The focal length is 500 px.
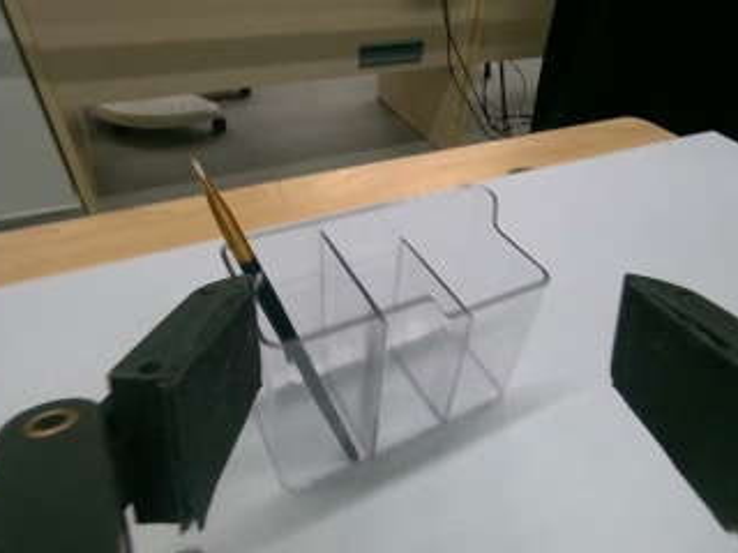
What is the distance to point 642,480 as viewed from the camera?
23.7cm

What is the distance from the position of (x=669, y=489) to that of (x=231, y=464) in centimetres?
20.9

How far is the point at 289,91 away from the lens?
2.126 metres

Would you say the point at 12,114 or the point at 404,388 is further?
the point at 12,114

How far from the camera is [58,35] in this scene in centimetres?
109.7

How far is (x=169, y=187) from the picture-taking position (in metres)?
1.509

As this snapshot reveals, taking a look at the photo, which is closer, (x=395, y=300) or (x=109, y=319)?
(x=395, y=300)

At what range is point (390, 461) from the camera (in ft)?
0.790

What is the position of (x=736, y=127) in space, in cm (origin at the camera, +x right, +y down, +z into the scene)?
(93.4, -37.8, 123.4)

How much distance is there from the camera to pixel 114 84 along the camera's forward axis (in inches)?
47.30

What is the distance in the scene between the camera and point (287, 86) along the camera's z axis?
2154 mm

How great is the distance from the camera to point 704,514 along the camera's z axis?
0.739ft

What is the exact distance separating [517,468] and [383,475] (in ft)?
0.214

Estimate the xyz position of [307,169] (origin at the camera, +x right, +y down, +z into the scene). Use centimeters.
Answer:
(-19.8, -34.9, 163.5)

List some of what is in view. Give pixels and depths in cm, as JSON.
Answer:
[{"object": "holder", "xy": [402, 335], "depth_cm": 18.9}, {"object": "thin brush", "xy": [275, 312], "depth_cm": 18.7}]

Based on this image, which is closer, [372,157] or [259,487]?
[259,487]

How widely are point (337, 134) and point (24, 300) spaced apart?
162.2 cm

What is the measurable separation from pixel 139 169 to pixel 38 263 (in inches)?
53.09
